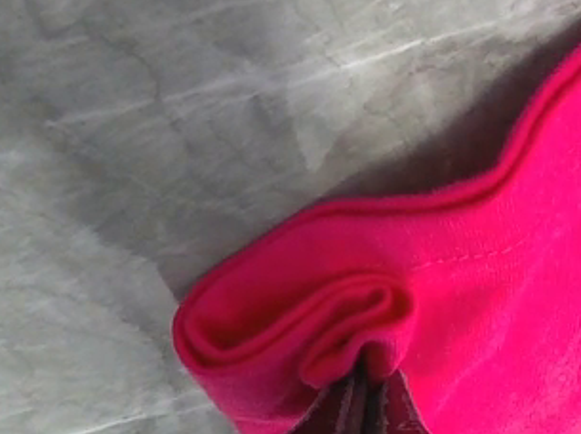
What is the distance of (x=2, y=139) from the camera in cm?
10.1

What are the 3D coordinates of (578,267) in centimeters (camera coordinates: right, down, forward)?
(6.0, 1.0, 14.9)

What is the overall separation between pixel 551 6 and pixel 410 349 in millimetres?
72

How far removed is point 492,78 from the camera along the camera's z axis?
0.113 m

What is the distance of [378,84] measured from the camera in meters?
0.108

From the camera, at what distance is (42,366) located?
0.129 m

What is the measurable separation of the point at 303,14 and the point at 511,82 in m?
0.036

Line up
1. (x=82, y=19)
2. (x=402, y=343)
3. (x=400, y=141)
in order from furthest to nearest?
(x=402, y=343) → (x=400, y=141) → (x=82, y=19)

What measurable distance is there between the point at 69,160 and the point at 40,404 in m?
0.052

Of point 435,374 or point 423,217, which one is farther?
point 435,374

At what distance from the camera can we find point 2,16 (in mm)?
91

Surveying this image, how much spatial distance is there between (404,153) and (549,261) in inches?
1.88

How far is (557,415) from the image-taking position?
0.187 m

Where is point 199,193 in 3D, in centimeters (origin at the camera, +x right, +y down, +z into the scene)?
(-1.3, -0.3, 11.3)

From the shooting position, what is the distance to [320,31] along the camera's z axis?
0.101 metres

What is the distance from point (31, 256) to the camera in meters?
0.113

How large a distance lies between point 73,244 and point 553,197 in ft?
0.267

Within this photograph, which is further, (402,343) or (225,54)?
(402,343)

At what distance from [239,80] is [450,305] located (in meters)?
0.066

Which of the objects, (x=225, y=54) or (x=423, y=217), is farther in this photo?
(x=423, y=217)

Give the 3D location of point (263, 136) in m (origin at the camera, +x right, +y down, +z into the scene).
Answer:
(-0.003, -0.011, 0.110)

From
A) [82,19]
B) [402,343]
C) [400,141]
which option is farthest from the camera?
[402,343]

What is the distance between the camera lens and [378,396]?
4.70 inches
